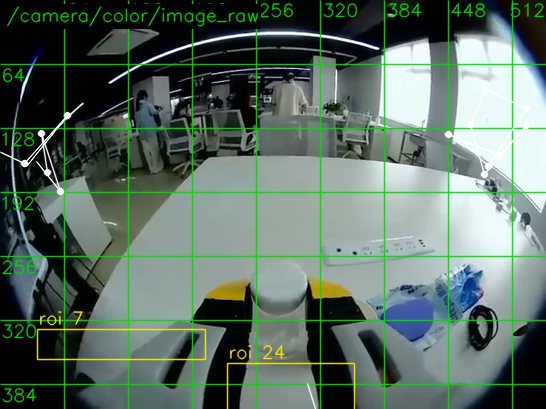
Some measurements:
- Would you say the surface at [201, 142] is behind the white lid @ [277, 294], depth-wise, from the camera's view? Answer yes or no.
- Yes.
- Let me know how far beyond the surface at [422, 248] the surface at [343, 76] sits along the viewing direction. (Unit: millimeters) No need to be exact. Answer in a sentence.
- Depth-wise, the surface at [343, 76] exceeds the surface at [422, 248] by 4693 mm.
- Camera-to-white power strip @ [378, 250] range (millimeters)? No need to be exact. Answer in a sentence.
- The white power strip @ [378, 250] appears at a camera distance of 329 mm.
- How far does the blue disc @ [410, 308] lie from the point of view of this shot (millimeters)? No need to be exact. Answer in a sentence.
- From the look of it, the blue disc @ [410, 308] is 195 mm from the camera.
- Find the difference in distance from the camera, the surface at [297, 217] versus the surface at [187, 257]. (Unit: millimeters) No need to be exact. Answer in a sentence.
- Relative to the camera, the surface at [297, 217] is deeper than the surface at [187, 257] by 115 mm.
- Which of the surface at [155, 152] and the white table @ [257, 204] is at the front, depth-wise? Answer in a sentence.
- In this photo, of the surface at [155, 152] and the white table @ [257, 204], the one closer to the camera is the white table @ [257, 204].
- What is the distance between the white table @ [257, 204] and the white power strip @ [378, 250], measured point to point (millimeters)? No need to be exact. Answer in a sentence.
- The real-world distance between the white table @ [257, 204] and the white power strip @ [378, 250] is approximately 319 mm.
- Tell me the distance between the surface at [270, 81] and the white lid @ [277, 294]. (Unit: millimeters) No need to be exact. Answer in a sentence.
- The estimated distance from the white lid @ [277, 294] to the surface at [270, 81] is 6181 mm.
